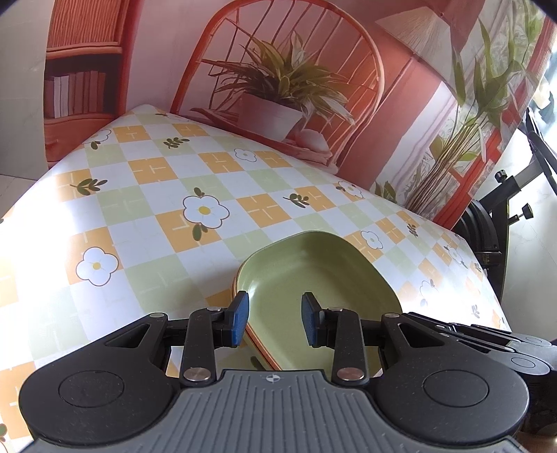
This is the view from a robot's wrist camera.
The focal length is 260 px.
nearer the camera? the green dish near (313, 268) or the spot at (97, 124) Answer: the green dish near (313, 268)
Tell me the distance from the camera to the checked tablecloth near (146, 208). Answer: 26.2 cm
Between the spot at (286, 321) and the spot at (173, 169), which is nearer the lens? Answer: the spot at (286, 321)
